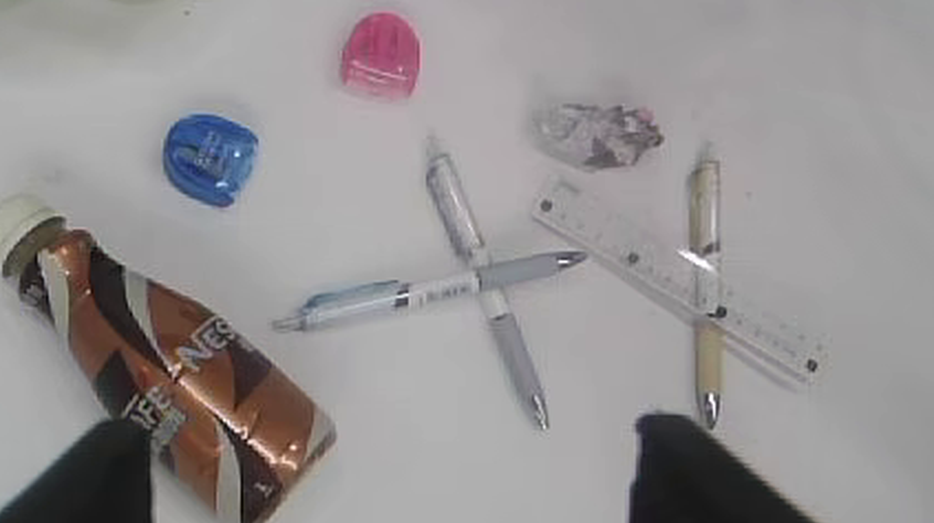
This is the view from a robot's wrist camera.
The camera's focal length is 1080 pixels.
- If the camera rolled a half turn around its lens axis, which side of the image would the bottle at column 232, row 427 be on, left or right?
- right
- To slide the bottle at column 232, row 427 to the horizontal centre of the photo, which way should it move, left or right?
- right
